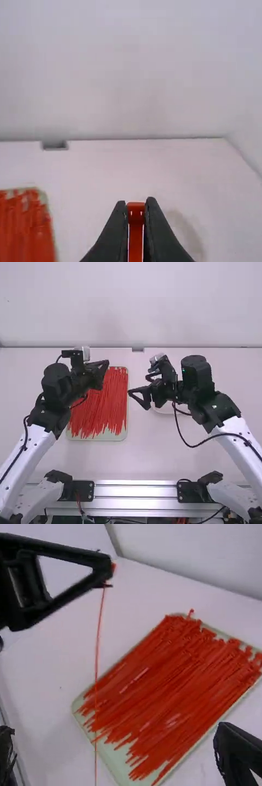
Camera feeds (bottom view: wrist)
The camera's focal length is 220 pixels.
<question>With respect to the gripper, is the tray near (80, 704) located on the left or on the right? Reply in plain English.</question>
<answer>It's left for the tray near (80, 704).</answer>
